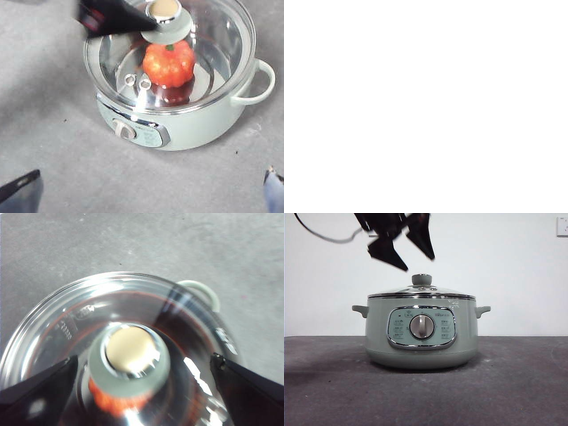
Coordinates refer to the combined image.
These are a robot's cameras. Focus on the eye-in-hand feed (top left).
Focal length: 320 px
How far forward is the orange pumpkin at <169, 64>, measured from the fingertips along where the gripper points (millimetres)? The gripper's remaining advance to be level with the orange pumpkin at <169, 64> is 351 mm.
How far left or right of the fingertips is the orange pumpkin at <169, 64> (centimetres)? The lateral shift required before the jaws line up with the orange pumpkin at <169, 64> is 2.3 cm to the right.
